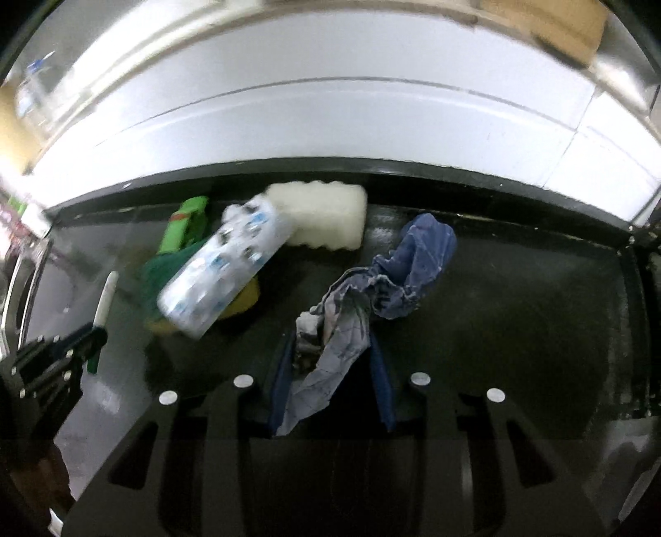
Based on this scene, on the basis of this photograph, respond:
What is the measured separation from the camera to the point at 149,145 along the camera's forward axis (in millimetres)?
189

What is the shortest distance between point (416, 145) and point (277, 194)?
0.384 feet

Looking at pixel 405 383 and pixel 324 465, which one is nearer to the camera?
pixel 405 383

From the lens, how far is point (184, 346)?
0.183m

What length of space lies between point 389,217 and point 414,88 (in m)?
0.114

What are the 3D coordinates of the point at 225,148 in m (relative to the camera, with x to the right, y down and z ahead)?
(-0.100, -0.113, 0.199)

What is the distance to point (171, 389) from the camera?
0.167m

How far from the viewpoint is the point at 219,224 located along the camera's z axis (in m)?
0.232

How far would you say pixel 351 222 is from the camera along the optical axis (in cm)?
18.5

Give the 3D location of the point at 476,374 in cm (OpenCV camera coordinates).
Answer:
(10.5, 7.7, 15.4)

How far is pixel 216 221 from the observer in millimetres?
234

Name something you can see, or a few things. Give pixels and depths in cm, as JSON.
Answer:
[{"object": "crumpled blue wrapper", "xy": [351, 310], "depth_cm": 11.4}]

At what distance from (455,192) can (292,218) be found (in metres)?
0.136

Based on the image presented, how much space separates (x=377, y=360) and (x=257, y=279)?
0.423ft

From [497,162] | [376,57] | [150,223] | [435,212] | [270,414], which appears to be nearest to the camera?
[270,414]

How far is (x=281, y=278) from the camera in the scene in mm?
201

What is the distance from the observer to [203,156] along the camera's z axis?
208 mm

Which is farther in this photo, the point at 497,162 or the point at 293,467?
the point at 497,162
